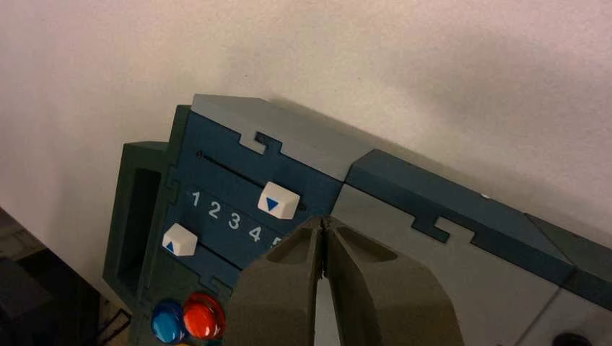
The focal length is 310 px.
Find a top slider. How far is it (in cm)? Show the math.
Location: (278, 200)
Opposite edges: (261, 193), (295, 210)
Span in pixels = sqrt((295 - 261)^2 + (210 - 193)^2) = 38 px
Real span: about 2.0 cm
Distance = focal length * real span / span in pixels = 310 * 2.0 / 38 = 16.3 cm
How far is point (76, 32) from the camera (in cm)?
32.4
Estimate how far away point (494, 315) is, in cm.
13.5
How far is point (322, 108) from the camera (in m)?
0.23
